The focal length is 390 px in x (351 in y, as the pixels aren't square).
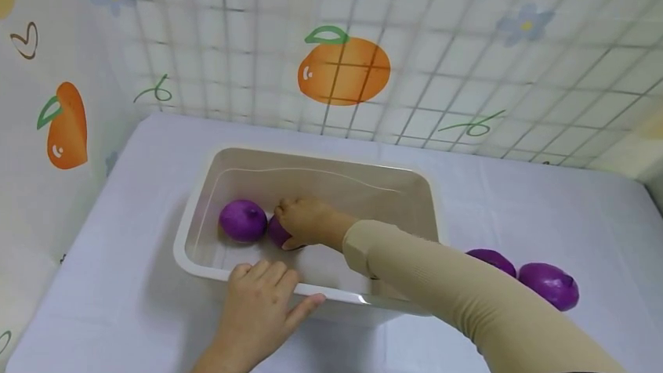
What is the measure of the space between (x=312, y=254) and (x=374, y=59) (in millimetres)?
369

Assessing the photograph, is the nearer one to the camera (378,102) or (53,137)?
(53,137)

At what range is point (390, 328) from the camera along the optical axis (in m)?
0.60

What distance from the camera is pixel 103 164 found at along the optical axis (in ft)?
2.58

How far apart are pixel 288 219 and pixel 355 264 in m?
0.14

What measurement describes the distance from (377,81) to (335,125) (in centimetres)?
14.0

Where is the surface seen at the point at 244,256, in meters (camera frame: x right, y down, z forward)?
(-0.144, 0.130, 0.636)

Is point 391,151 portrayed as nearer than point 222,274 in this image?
No

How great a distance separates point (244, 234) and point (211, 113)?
358 millimetres

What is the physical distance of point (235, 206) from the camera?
60.8 centimetres

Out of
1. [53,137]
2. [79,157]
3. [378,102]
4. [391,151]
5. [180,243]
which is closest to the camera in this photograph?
[180,243]

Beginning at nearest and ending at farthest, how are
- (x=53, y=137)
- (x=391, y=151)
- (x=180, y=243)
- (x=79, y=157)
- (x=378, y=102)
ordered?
(x=180, y=243)
(x=53, y=137)
(x=79, y=157)
(x=378, y=102)
(x=391, y=151)

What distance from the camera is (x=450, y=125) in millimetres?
791

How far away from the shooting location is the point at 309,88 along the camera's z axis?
727 millimetres

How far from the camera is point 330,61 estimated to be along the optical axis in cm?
67.1

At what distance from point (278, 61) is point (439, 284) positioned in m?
0.50

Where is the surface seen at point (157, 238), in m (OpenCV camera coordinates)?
(-0.291, 0.098, 0.616)

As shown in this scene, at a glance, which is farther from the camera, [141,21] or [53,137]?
[141,21]

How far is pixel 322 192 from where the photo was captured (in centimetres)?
62.4

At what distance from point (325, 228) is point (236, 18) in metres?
0.41

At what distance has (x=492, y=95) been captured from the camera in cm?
72.5

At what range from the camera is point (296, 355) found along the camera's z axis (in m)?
0.55

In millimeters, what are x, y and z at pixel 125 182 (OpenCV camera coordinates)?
(-386, -7, 673)
